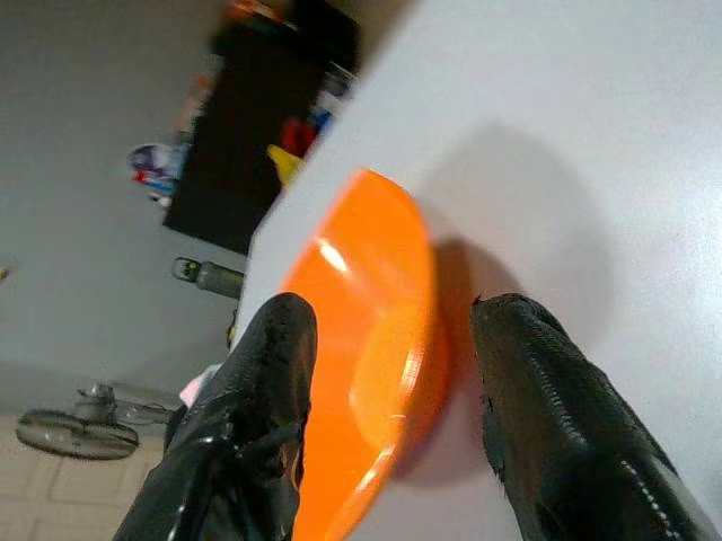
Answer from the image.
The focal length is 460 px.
- Is the point at 476,309 more in the foreground than the point at 552,206? Write 1 for yes and 0 for no.
- 1
- Is the point at 698,271 more in the foreground than the point at 483,324? Write 1 for yes and 0 for no.
- 0
- Is the point at 236,418 more in the foreground than the point at 666,245? Write 1 for yes and 0 for no.
- 1
- What's the 3D distance the point at 552,206 to the point at 476,309? Answer in a sentence.
- The distance from the point at 552,206 to the point at 476,309 is 12.1 cm.
- How much distance separates the camera from the point at 641,209? Answer in a sentence.
- The camera sees the point at 641,209 at a depth of 16.2 cm.
- How long would a straight line from the point at 641,209 to the point at 666,245 be? Answer in a sentence.
- The actual distance between the point at 641,209 and the point at 666,245 is close to 1.9 cm.
